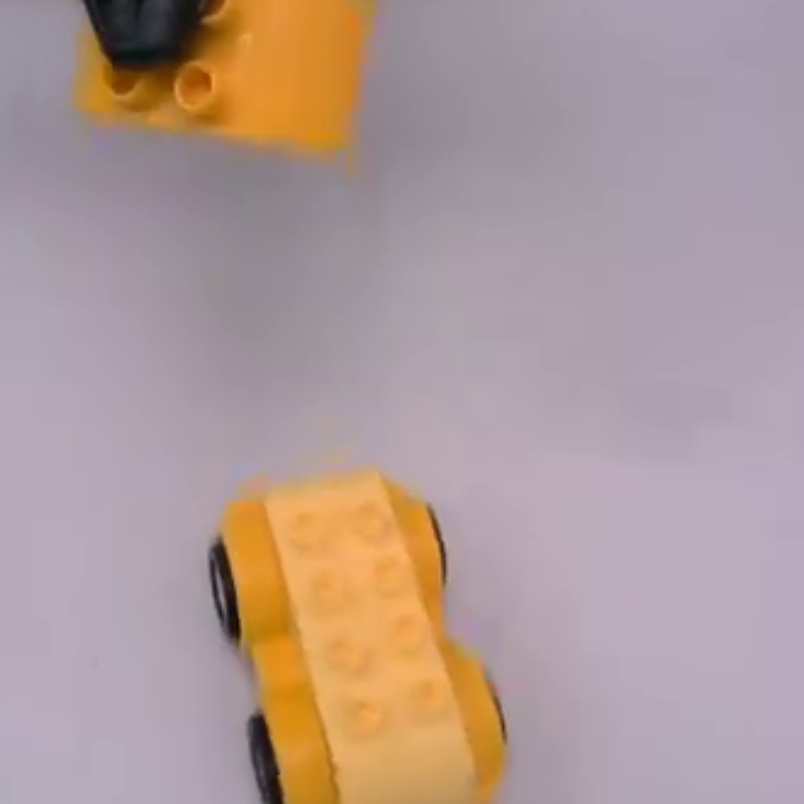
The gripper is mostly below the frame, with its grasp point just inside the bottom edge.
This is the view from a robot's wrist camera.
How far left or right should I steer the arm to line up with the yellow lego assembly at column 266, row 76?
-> 0.017 m left
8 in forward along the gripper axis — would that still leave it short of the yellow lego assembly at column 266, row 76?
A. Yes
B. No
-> B. No
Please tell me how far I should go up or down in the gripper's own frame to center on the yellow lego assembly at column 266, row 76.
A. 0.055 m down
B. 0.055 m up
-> B. 0.055 m up
